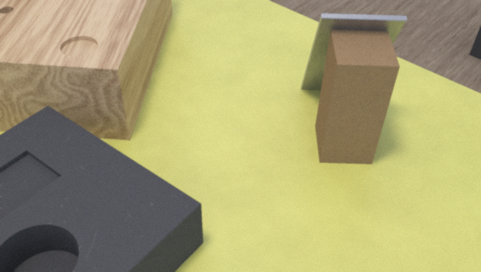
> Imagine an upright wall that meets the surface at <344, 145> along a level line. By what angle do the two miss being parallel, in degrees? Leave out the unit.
0
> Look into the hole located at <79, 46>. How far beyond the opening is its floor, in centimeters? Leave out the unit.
0.4
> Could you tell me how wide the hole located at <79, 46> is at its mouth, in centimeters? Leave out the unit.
3.1
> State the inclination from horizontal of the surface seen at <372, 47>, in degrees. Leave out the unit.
0
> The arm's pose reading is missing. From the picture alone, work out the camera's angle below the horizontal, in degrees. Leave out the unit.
44
